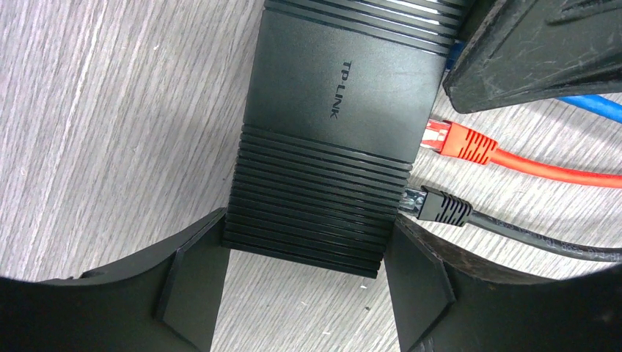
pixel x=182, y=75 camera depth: 13 cm
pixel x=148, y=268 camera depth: 8 cm
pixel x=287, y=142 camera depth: 12 cm
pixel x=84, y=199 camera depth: 15 cm
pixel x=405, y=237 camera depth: 11 cm
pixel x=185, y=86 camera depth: 14 cm
